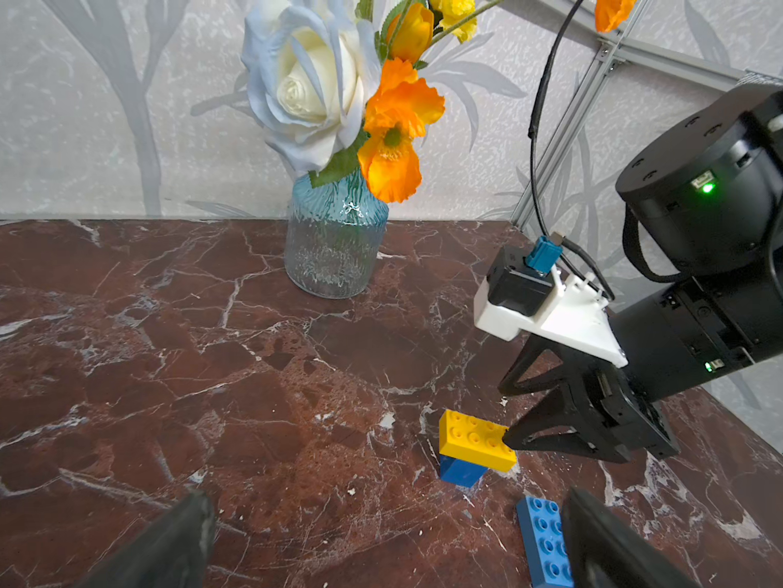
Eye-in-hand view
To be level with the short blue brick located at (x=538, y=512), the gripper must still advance 14.1 cm.
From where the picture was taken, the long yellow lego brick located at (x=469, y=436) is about 30.1 cm away.
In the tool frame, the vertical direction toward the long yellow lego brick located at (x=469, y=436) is down.
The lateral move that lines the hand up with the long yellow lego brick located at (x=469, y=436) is 7.1 cm to the right.
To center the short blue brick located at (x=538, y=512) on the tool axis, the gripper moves 13.8 cm to the right and 20.9 cm down.
